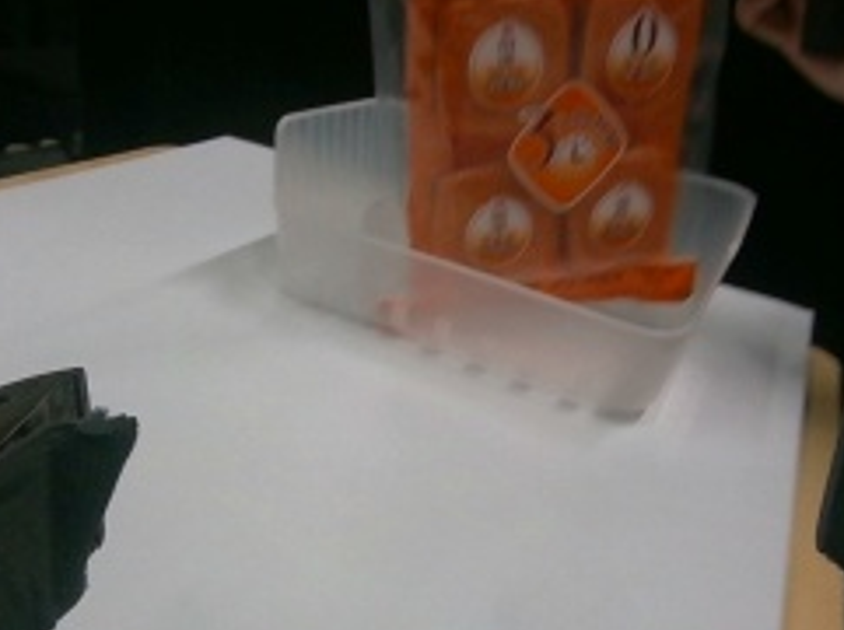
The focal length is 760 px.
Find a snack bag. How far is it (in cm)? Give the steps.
Pixel: (534, 50)
Opposite edges: (411, 129), (684, 129)
Size in the image = 684 − 411 = 273 px
Real size ≈ 13.2 cm
Depth = focal length × real size ÷ size in the image = 760 × 13.2 ÷ 273 = 36.7 cm
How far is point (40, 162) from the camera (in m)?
2.46
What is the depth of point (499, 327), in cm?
36.8
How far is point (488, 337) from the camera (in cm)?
37.4
